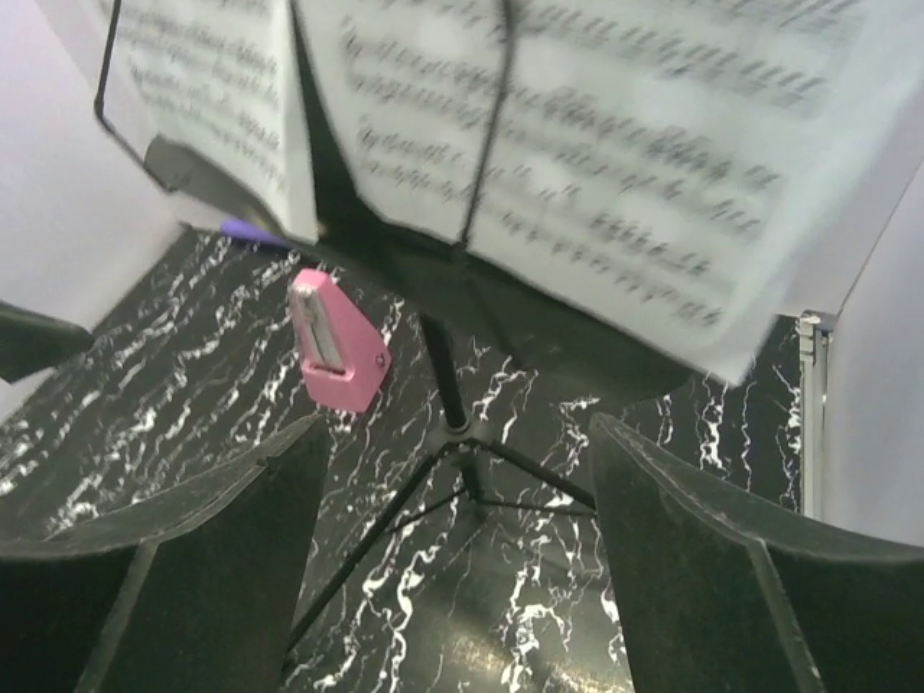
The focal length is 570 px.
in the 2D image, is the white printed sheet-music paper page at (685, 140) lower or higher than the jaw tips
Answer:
higher
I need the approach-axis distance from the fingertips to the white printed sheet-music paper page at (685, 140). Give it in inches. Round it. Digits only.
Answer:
3
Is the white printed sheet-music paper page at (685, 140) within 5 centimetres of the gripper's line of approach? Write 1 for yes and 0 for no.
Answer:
0
